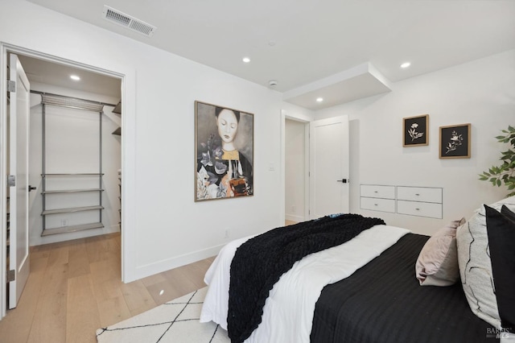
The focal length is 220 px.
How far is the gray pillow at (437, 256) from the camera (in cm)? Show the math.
Endpoints: (451, 221), (444, 286)
True size: about 32.7 cm
Size in pixels = sqrt((451 - 444)^2 + (286 - 221)^2) = 65 px
Depth = focal length * true size / size in pixels = 220 * 32.7 / 65 = 110.7 cm
